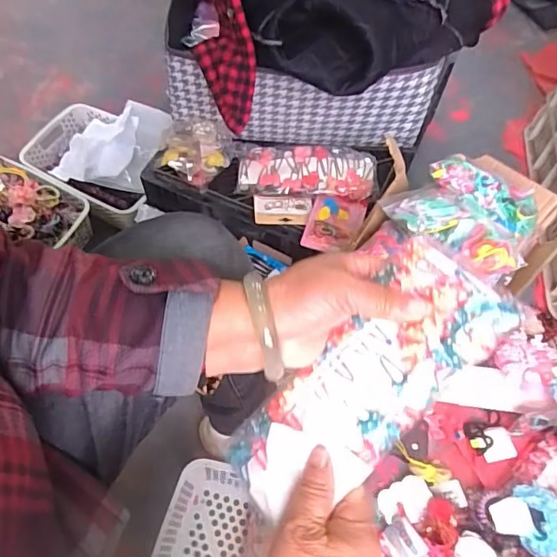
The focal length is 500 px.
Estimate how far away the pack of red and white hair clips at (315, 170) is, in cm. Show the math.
Opposite edges: (239, 167), (375, 176)
Actual size ≈ 22.0 cm
Size in pixels = √((375 − 239)² + (176 − 167)²) = 136 px
Distance from the camera = focal length × actual size / size in pixels = 500 × 22.0 / 136 = 80.9 cm
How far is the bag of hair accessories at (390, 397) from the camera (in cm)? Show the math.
Opposite edges: (473, 274), (250, 498)
Actual size ≈ 21.4 cm
Size in pixels = √((473 − 250)² + (498 − 274)²) = 316 px
Distance from the camera = focal length × actual size / size in pixels = 500 × 21.4 / 316 = 33.9 cm
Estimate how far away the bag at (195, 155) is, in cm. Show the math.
Opposite edges: (161, 155), (232, 154)
Actual size ≈ 11.6 cm
Size in pixels = √((232 − 161)² + (155 − 154)²) = 71 px
Distance from the camera = focal length × actual size / size in pixels = 500 × 11.6 / 71 = 81.7 cm
